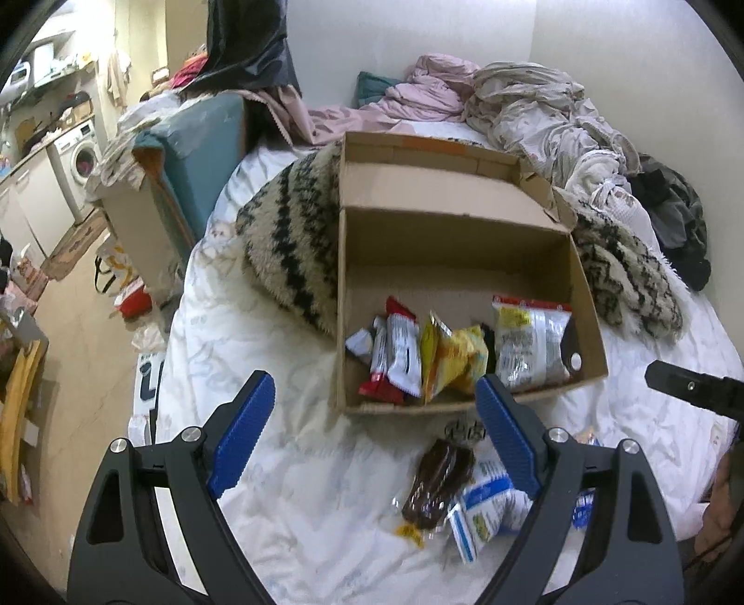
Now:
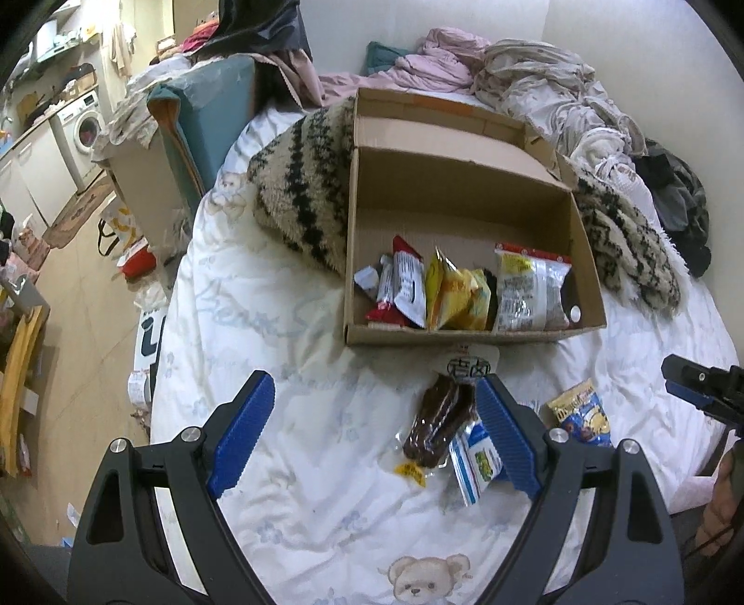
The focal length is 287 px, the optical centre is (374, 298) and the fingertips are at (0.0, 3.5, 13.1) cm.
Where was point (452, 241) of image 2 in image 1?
[447, 296]
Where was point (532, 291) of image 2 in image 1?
[531, 347]
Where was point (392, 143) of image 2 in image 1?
[380, 199]
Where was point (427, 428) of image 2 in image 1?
[425, 493]
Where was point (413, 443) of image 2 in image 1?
[411, 505]
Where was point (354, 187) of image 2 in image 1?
[342, 250]
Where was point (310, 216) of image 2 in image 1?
[299, 280]
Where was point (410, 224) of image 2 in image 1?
[403, 279]
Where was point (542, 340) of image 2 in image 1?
[542, 394]
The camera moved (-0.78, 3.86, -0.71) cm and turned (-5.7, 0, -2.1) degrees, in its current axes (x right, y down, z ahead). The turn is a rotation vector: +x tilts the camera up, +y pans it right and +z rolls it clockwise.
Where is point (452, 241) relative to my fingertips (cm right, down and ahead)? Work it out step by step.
Same point in image 1: (447, 296)
Lens distortion: too large to triangulate
Depth by eye ≈ 35.5 cm
Right of the camera ≈ 10.1 cm
Down from the camera ≈ -7.3 cm
From the fingertips = (right, down, depth) − fingertips = (10.1, -7.3, 35.5) − (0.0, 3.5, 13.1) = (10.1, -10.8, 22.4) cm
If I closed now, would that point be between the fingertips? no
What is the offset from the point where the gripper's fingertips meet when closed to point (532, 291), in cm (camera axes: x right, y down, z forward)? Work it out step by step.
Same point in image 1: (531, 347)
Lens distortion: too large to triangulate
Depth by eye ≈ 28.0 cm
Right of the camera ≈ 17.3 cm
Down from the camera ≈ -0.8 cm
From the fingertips = (right, down, depth) − fingertips = (17.3, -0.8, 28.0) − (0.0, 3.5, 13.1) = (17.3, -4.3, 14.9) cm
If I closed now, would that point be between the fingertips? no
